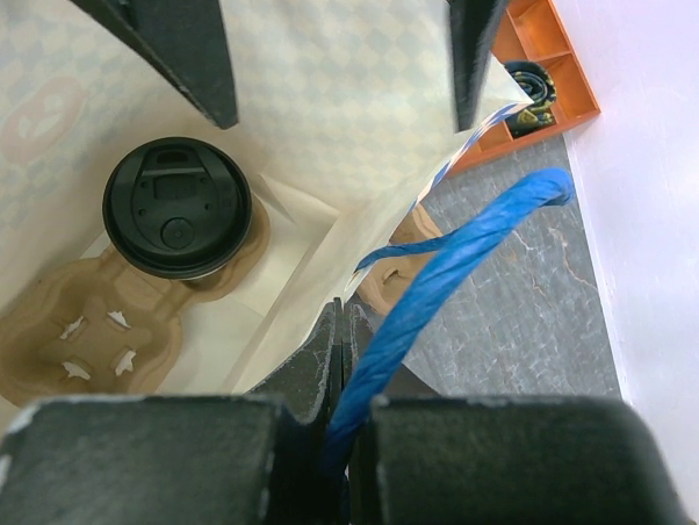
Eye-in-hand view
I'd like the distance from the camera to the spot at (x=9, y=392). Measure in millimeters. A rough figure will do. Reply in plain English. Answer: Estimated at 303 millimeters.
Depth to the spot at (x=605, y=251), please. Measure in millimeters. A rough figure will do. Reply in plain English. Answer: Depth: 591 millimeters.
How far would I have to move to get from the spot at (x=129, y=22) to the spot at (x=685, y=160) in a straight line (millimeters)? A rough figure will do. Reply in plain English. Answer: approx 577 millimeters
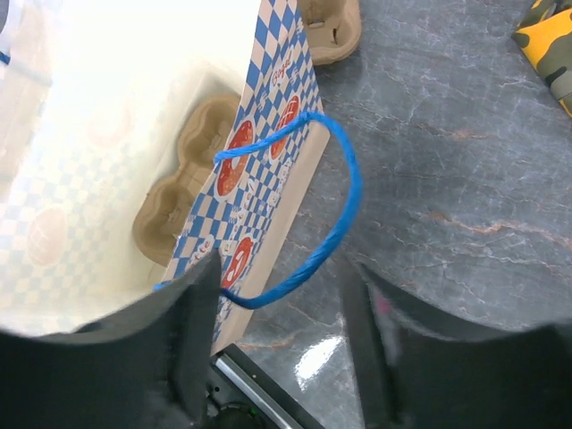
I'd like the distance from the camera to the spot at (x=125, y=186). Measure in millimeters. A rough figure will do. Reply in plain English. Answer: Estimated at 371 millimeters.
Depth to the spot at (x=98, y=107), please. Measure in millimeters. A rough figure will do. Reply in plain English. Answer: Depth: 303 millimeters.
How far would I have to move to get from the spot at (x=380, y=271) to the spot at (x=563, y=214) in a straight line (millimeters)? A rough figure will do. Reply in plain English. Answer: approx 204 millimeters
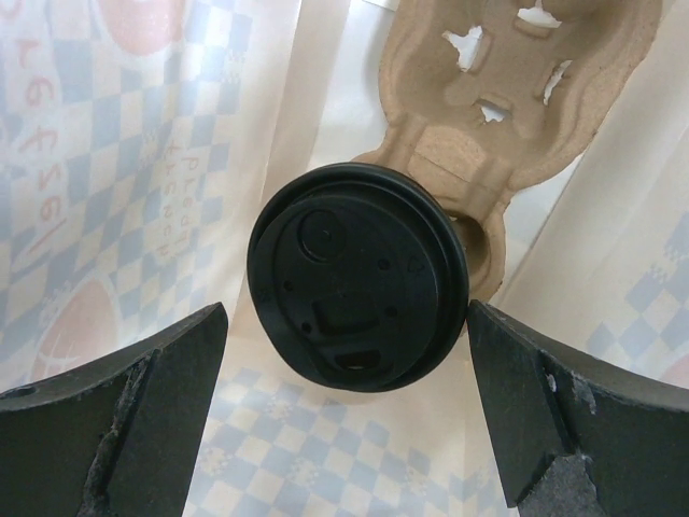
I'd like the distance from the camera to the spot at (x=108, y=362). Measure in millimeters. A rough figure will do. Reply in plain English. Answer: Estimated at 93 millimeters.
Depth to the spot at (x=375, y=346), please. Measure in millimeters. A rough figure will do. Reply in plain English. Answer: Depth: 155 millimeters.
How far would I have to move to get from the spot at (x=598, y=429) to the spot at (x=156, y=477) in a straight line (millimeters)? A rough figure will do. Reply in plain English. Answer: approx 93 millimeters
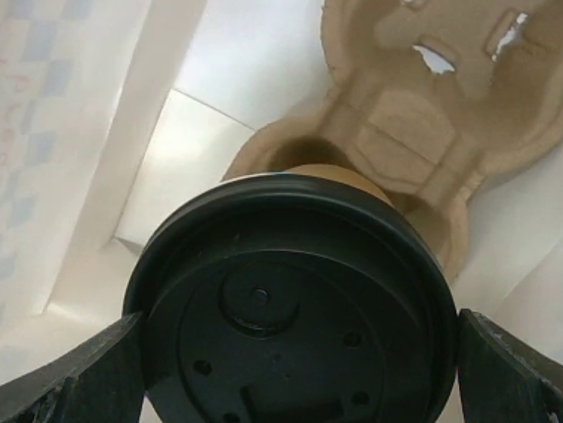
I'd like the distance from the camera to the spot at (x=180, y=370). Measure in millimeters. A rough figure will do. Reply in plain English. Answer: Estimated at 142 millimeters.
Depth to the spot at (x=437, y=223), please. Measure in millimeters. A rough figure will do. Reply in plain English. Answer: Depth: 234 millimeters.
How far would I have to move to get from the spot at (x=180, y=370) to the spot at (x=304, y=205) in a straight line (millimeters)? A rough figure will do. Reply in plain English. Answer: approx 51 millimeters
